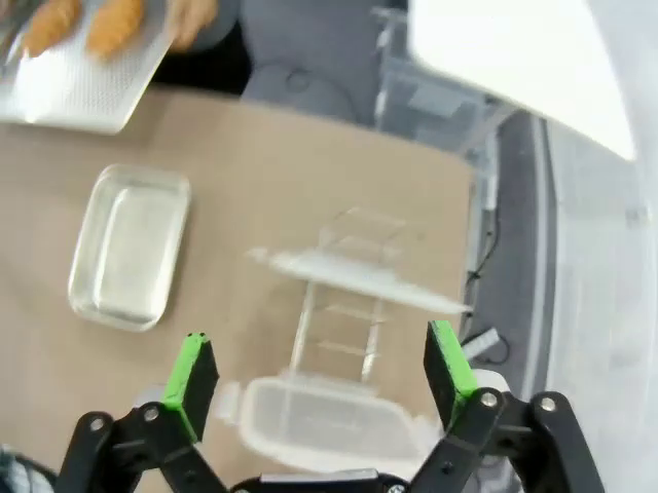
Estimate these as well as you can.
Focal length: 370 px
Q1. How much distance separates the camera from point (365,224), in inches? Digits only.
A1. 20.2

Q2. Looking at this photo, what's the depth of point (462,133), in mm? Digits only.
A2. 1661

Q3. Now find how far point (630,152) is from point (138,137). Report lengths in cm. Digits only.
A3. 109.4

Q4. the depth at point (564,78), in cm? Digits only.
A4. 74.4

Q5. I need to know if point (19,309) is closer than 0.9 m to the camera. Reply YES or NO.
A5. YES

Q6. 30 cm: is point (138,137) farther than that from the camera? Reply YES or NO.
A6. YES

